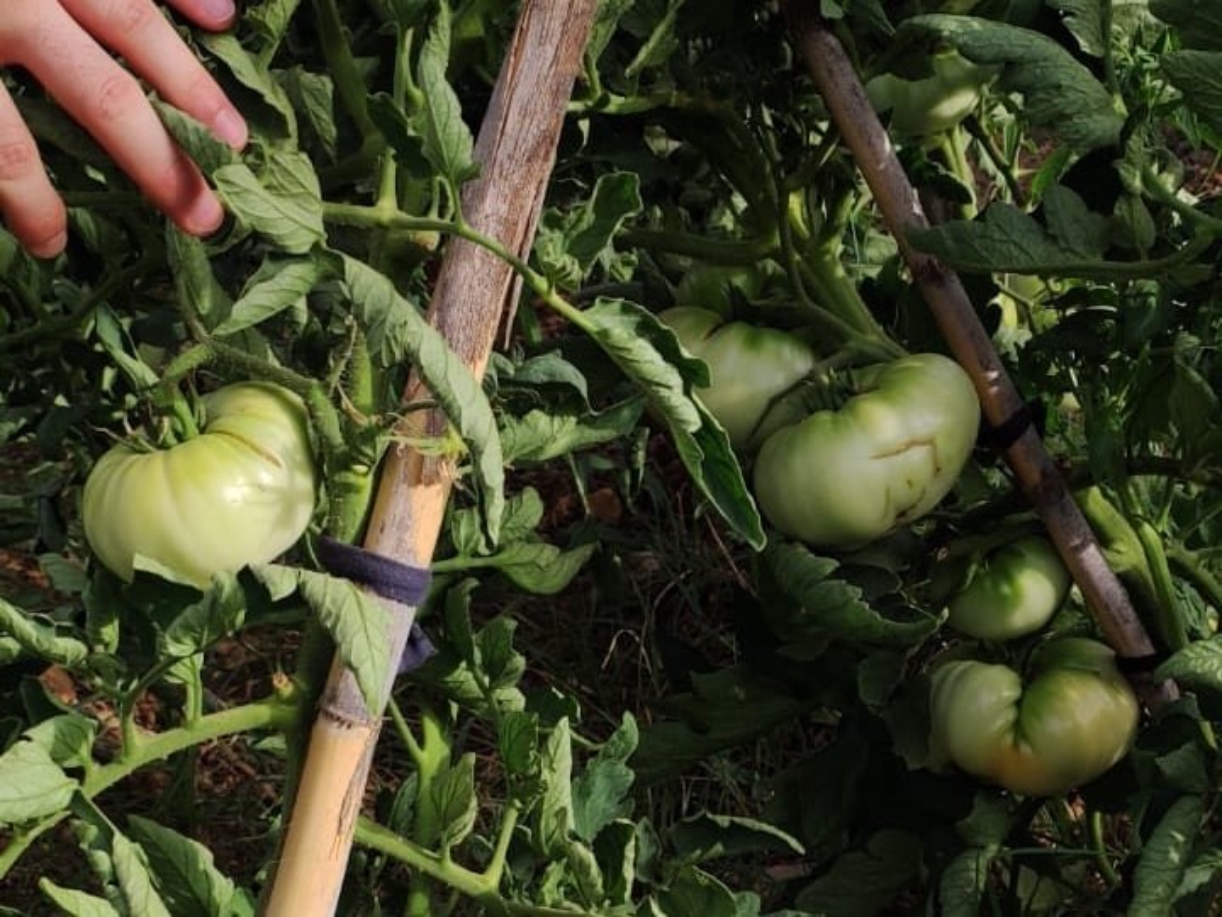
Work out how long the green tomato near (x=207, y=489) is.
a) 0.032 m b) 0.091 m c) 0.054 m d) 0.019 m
b)
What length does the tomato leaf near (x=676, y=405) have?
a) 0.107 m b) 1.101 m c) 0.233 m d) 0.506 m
a)
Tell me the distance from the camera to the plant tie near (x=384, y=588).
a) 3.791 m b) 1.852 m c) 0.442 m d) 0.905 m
d)
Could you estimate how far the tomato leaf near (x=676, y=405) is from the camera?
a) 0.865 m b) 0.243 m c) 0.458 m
a)
